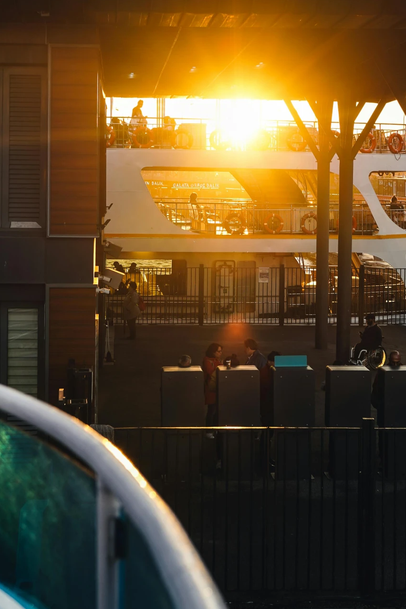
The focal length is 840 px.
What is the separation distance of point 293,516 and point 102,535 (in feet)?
25.8

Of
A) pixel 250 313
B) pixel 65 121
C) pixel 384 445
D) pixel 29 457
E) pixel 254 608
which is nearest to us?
pixel 29 457

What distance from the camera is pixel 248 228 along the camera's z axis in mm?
28101

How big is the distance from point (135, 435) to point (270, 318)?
13.6 m

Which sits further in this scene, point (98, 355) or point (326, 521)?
point (98, 355)

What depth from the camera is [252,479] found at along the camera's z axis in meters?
7.38

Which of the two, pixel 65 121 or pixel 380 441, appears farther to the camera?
pixel 65 121

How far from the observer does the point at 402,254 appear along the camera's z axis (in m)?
28.1

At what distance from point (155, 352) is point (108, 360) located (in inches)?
59.0

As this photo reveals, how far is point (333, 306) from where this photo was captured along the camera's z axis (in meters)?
26.0

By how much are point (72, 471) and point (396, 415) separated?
394 inches

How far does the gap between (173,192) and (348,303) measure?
19233 mm

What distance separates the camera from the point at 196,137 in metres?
29.0

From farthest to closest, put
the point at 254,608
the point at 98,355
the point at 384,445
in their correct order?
the point at 98,355 > the point at 384,445 > the point at 254,608

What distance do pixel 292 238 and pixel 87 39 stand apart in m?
16.9

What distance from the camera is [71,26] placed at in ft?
37.7

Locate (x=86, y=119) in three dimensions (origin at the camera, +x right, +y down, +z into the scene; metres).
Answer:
(-1.68, -2.65, 11.86)

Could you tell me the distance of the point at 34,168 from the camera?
39.5ft

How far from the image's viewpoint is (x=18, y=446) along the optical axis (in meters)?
2.82

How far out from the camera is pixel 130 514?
1688 millimetres

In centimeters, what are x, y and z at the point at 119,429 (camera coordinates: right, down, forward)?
(-82, 121, 846)

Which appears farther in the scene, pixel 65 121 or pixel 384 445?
pixel 65 121

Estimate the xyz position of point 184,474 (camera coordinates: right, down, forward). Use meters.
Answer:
(-0.23, 2.17, 11.17)
